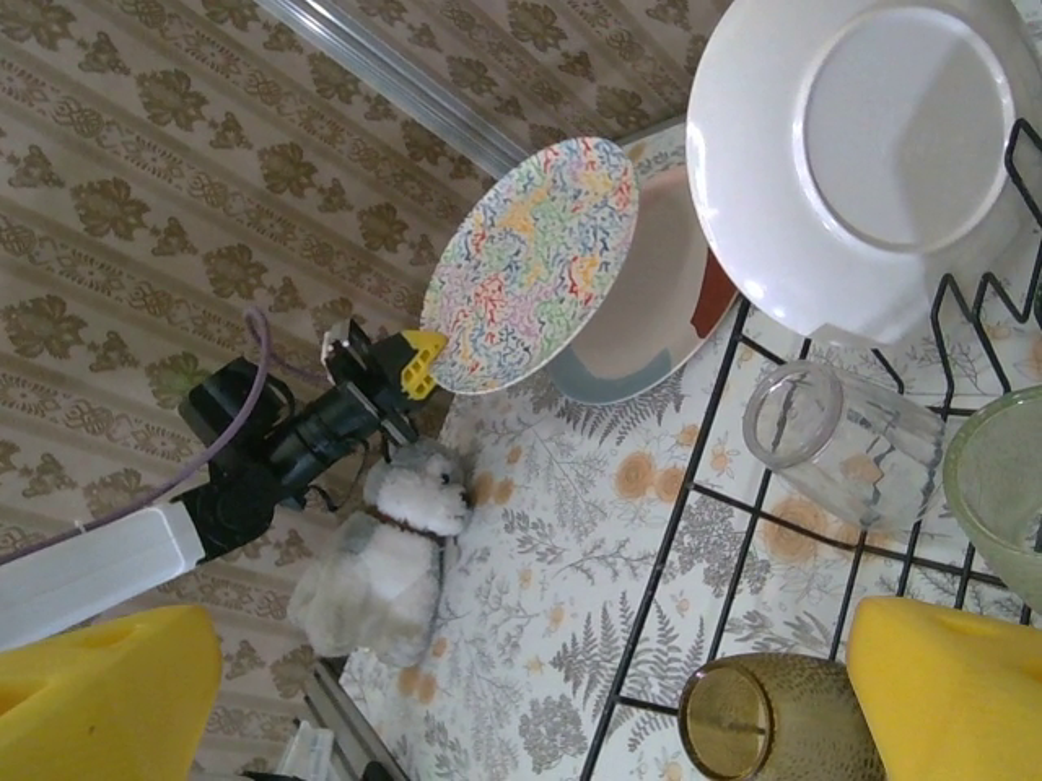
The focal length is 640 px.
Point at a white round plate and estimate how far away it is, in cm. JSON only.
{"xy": [852, 121], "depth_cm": 28.7}
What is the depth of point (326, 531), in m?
0.811
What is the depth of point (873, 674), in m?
0.088
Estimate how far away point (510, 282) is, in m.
0.562
